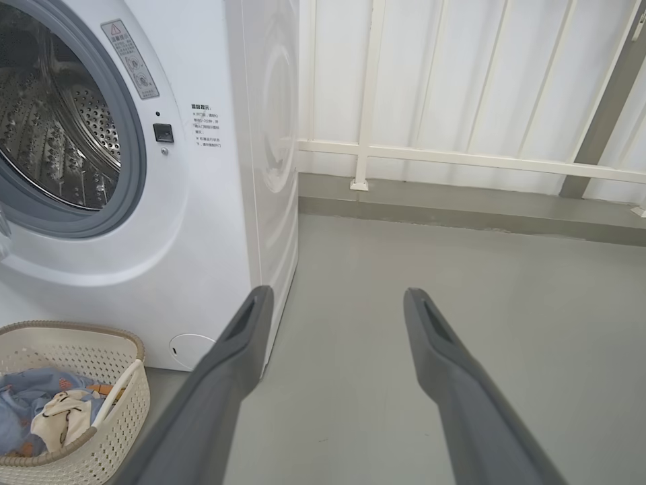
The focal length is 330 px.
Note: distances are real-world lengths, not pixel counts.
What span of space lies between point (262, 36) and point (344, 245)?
69.3 centimetres

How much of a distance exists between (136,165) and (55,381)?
1.327 ft

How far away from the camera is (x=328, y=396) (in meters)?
0.585

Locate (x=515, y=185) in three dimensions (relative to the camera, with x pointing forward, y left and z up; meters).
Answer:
(1.269, -0.737, 0.219)

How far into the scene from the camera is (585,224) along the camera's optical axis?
108.1cm

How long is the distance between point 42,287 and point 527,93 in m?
1.315

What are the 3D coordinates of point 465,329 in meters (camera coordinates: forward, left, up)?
(0.733, -0.313, -0.191)

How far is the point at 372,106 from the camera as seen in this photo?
105.0 cm

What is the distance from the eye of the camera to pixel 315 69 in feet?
3.473

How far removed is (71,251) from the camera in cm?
49.3

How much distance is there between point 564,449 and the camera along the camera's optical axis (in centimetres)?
51.2

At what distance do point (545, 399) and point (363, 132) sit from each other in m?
0.864

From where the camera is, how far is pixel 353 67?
1.040m

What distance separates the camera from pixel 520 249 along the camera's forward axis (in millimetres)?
1049

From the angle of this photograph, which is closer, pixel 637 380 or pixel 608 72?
pixel 637 380

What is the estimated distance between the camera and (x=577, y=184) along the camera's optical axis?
1206mm

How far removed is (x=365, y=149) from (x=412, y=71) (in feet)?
0.925

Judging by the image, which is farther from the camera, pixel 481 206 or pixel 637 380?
pixel 481 206

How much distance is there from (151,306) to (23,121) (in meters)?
0.379

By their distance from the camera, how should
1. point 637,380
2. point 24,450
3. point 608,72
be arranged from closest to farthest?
point 24,450 → point 637,380 → point 608,72

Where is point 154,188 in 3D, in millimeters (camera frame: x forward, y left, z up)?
(425, 215, 68)

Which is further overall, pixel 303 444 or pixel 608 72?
pixel 608 72

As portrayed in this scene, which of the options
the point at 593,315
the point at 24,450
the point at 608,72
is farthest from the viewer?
the point at 608,72
